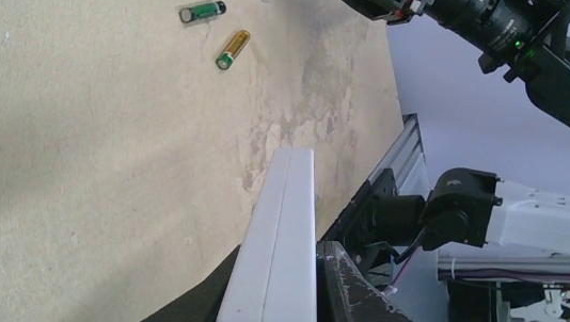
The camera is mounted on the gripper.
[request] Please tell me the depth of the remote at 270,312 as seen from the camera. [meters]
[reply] 0.09 meters
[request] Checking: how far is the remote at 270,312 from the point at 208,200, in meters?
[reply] 0.24 meters
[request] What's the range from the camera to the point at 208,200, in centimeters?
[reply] 33 centimeters
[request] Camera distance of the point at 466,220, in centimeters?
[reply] 47 centimeters
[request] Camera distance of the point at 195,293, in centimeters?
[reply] 10 centimeters
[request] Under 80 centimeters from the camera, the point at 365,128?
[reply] Yes
